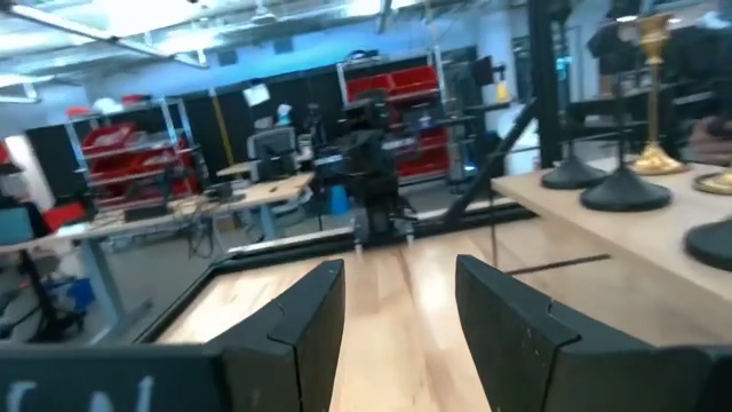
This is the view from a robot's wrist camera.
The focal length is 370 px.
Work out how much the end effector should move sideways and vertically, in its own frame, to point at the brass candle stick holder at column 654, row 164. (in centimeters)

30.3 cm right / 3.5 cm down

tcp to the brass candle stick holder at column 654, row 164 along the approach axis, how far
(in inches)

11.8 in

